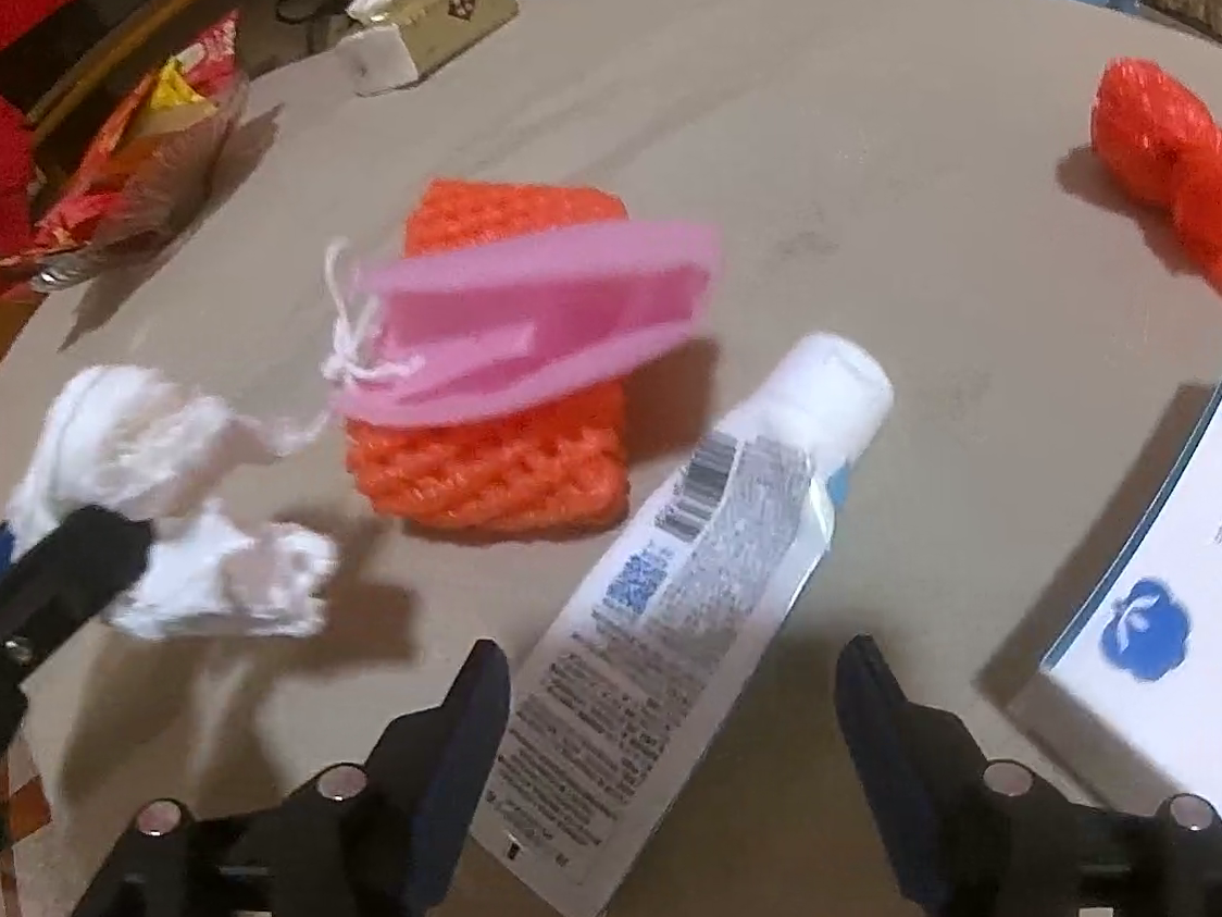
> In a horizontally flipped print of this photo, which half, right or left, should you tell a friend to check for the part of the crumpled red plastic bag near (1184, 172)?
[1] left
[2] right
[1]
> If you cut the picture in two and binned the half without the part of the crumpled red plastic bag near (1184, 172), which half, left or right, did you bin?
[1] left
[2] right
[1]
